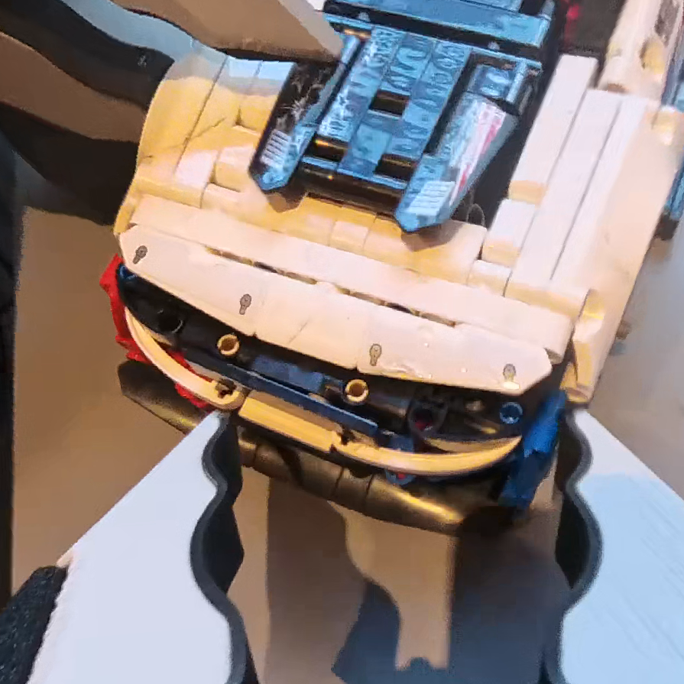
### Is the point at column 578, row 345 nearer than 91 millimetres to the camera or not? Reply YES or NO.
NO.

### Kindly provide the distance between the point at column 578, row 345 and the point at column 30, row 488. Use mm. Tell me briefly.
Roughly 180 millimetres in a straight line.

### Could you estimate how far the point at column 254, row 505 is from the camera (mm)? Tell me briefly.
Depth: 181 millimetres.

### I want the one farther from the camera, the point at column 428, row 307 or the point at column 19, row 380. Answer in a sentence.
The point at column 19, row 380 is the more distant one.

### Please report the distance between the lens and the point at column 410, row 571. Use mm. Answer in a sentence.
It's about 157 millimetres away.

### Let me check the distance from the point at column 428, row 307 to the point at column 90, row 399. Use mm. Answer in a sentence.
The distance is about 139 millimetres.

